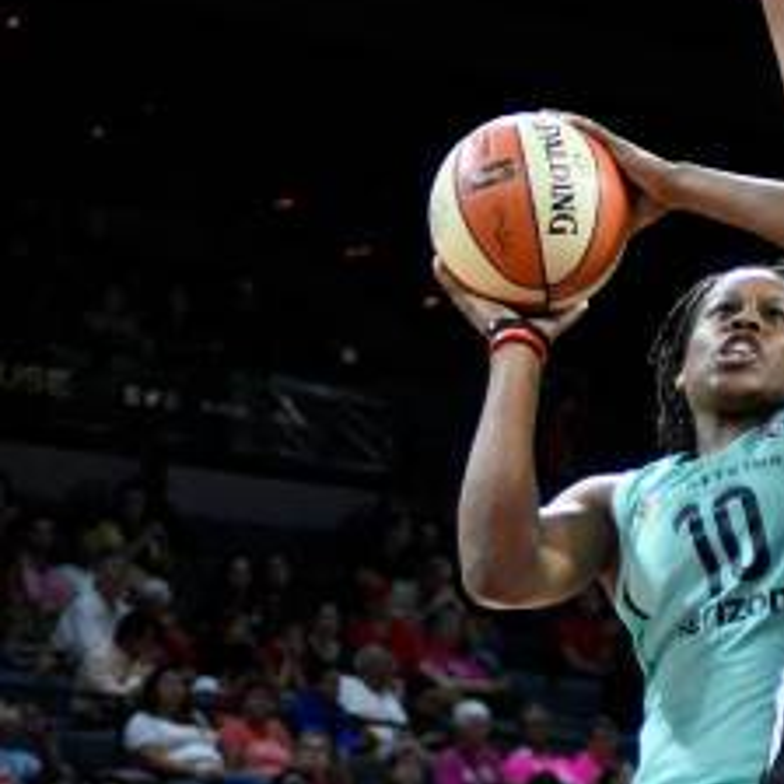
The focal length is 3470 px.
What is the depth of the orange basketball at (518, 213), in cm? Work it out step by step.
Edge pixels: (426, 213), (633, 213)
Actual span ≈ 31.0 cm
Span in pixels = 633 − 426 = 207 px
Depth = focal length × actual span / span in pixels = 3470 × 31.0 / 207 = 519.7 cm
